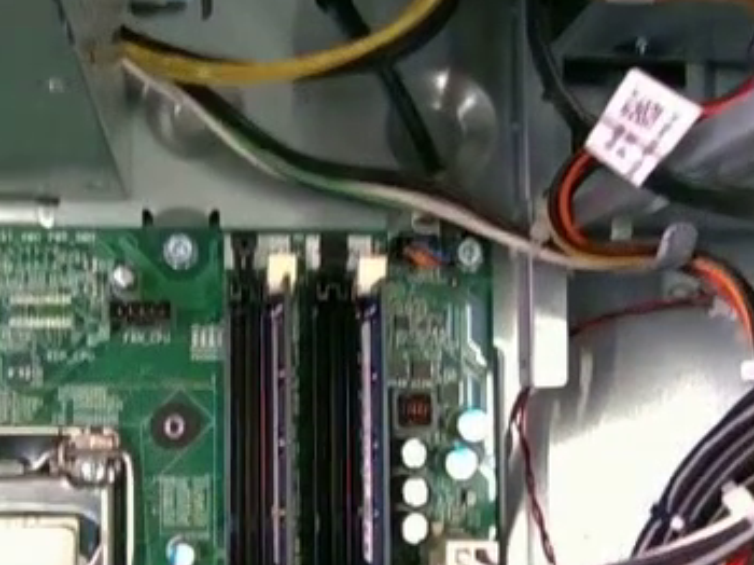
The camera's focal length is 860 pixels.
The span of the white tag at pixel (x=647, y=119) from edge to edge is 1.3 centimeters.
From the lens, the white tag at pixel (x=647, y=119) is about 14.2 centimeters away.
